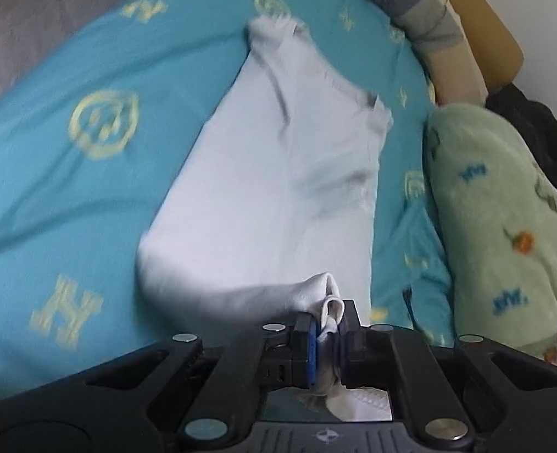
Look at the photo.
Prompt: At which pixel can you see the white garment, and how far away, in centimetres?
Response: 279,169, 48.4 centimetres

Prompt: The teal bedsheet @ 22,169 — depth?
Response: That's 30.1 centimetres.

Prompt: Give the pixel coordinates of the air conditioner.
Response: I don't see an air conditioner.

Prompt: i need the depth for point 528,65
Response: It's 123.6 centimetres away.

